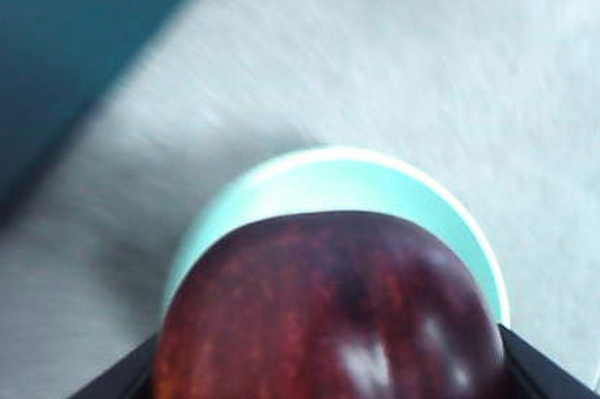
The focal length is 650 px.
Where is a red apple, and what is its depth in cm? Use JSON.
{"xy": [329, 374], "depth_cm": 8.8}
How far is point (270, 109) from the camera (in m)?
0.295
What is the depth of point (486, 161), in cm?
31.5
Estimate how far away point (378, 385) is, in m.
0.087
